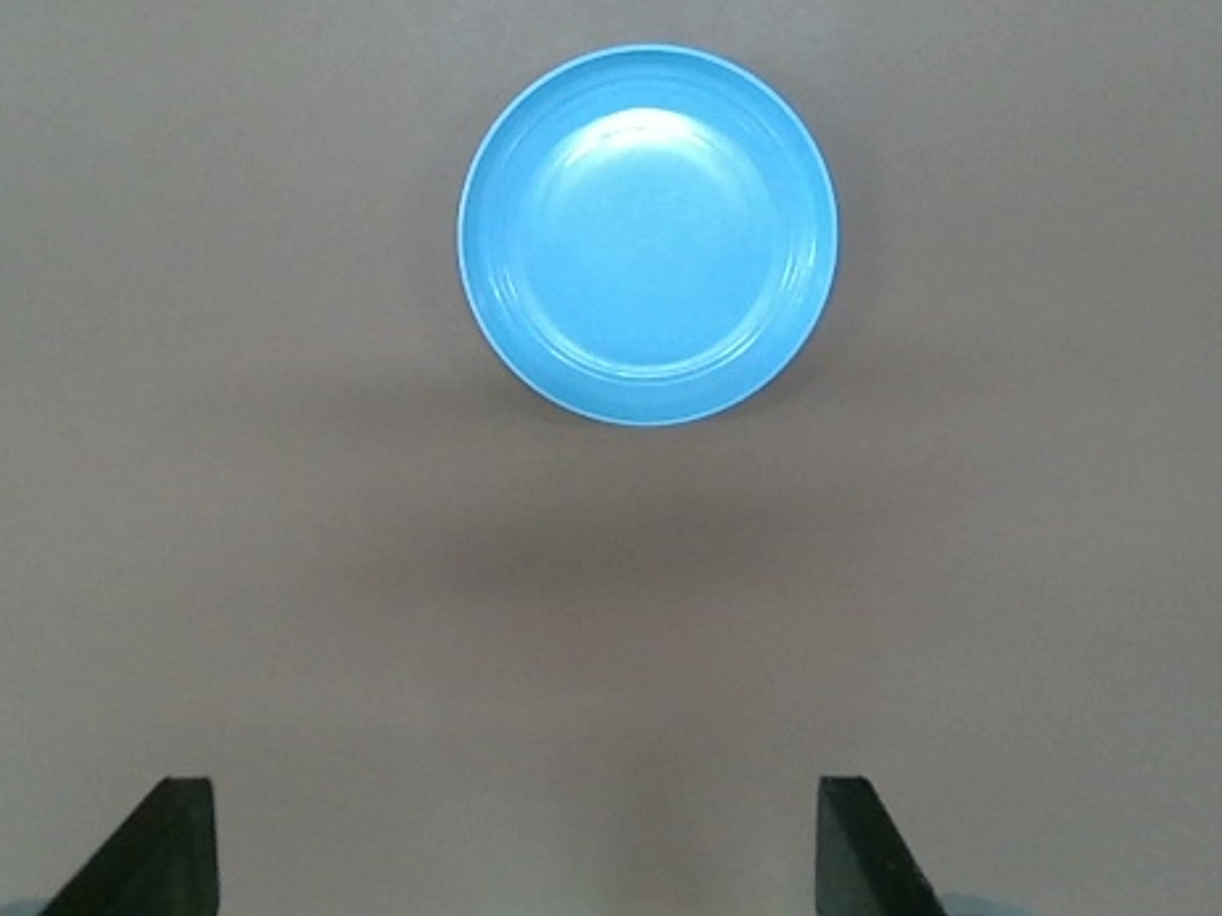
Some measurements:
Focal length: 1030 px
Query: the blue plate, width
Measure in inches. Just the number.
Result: 7.8
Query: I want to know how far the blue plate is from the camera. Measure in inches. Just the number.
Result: 21.6
